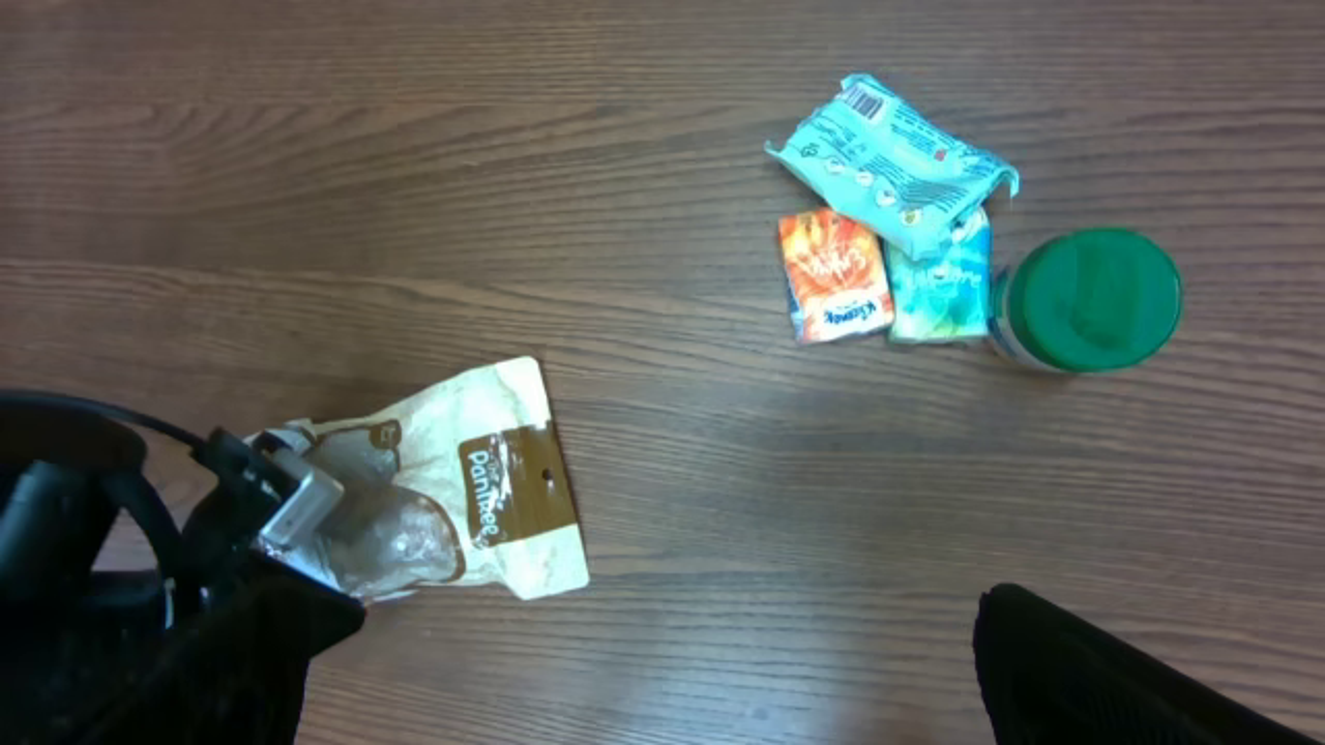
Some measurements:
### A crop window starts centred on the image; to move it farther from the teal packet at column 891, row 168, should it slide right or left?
left

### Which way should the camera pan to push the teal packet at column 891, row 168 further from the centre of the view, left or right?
left

